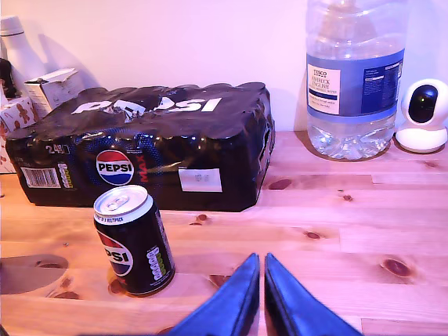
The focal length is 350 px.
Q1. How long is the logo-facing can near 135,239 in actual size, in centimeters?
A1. Around 12.5 cm, longest side.

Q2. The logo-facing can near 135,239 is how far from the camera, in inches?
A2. 14.2 in from the camera.

